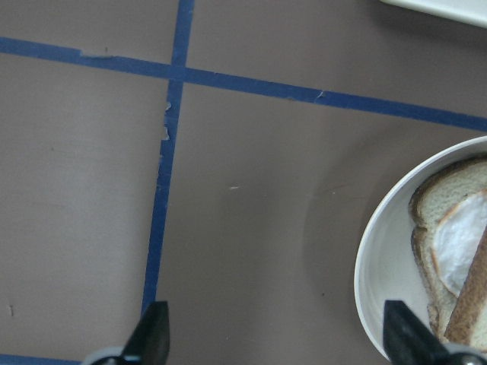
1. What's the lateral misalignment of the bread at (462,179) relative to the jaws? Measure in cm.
14.0 centimetres right.
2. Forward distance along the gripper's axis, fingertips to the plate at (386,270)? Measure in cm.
11.1 centimetres.
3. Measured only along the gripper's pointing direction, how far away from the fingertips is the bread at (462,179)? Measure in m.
0.092 metres.
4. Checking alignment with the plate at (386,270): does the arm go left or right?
Right.
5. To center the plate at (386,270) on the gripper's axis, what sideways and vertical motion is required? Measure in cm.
9.7 centimetres right and 2.2 centimetres down.
